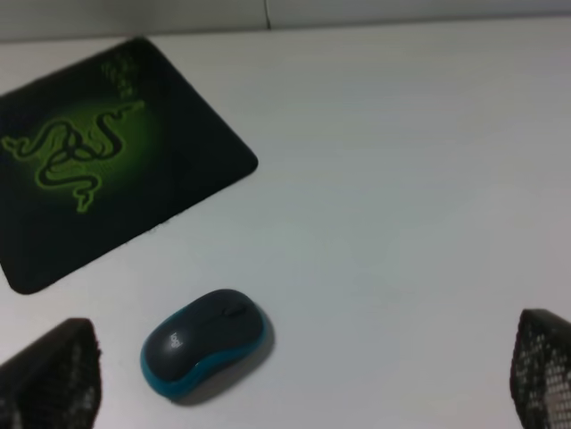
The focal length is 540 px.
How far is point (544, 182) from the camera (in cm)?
49.0
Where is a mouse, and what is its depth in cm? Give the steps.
Location: (212, 332)
Opposite edges: (145, 377), (255, 305)
Apparent span = √((255 - 145)² + (377 - 305)²) = 131 px
Physical span ≈ 9.6 cm
Distance = focal length × physical span / apparent span = 540 × 9.6 / 131 = 39.6 cm
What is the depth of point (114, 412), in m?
0.407
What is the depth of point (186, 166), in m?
0.539
